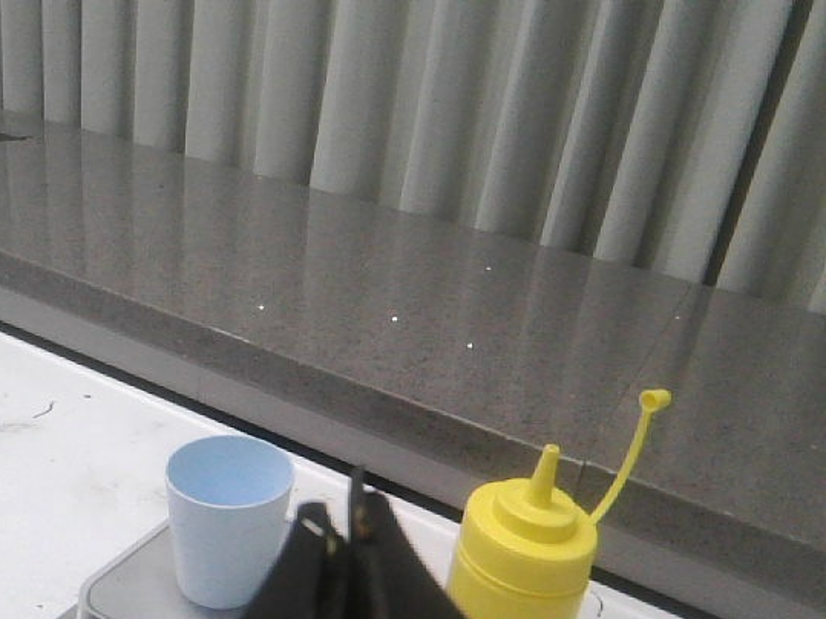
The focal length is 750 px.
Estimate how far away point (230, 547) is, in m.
0.420
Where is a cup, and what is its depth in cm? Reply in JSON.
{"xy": [230, 520], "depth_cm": 40.9}
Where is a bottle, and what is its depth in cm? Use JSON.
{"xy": [520, 589], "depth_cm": 33.9}
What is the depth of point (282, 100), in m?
1.349
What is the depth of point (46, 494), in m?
0.597
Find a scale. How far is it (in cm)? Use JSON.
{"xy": [123, 602], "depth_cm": 44.9}
